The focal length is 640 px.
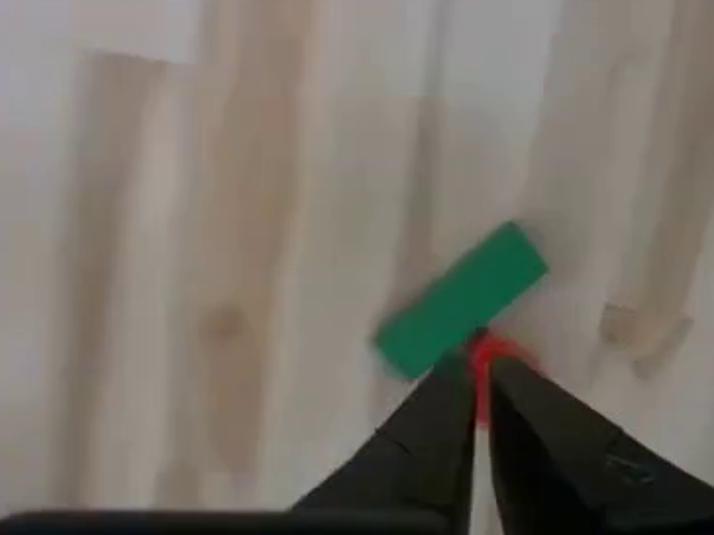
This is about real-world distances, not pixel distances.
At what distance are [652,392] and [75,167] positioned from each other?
0.837ft

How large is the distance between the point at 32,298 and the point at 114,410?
57 millimetres

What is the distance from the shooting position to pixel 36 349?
0.904 feet

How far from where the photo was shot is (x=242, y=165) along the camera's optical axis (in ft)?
0.835

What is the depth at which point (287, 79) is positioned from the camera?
0.809 feet

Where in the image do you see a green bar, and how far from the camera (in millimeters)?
(459, 300), 252 millimeters

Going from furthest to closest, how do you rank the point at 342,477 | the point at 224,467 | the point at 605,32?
the point at 224,467 > the point at 605,32 > the point at 342,477

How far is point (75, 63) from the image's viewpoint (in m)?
0.250

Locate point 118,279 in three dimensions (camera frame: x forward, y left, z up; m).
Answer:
(0.267, 0.095, -0.005)

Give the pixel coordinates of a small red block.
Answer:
(481, 357)

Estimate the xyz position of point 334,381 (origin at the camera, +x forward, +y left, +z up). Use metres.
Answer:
(0.271, 0.009, -0.048)

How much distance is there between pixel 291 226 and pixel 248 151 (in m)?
0.033

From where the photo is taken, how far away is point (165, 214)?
26.0 centimetres

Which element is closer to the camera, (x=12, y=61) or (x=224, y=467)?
(x=12, y=61)

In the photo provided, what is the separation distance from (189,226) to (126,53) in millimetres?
68

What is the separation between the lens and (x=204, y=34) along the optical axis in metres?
0.245

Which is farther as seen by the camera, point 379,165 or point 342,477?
point 379,165

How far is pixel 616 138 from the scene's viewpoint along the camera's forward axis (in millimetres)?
243

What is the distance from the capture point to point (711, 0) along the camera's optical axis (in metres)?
0.230
